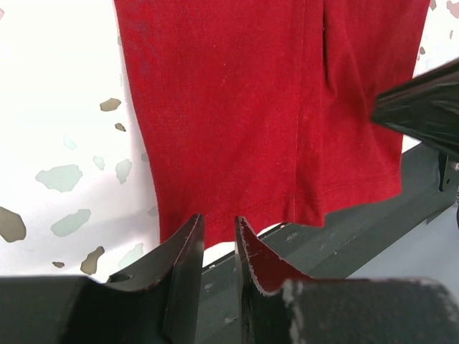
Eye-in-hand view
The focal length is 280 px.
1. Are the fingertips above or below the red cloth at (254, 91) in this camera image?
Below
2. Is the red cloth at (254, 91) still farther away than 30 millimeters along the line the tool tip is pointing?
Yes
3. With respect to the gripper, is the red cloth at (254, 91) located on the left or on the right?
right
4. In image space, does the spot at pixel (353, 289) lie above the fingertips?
No
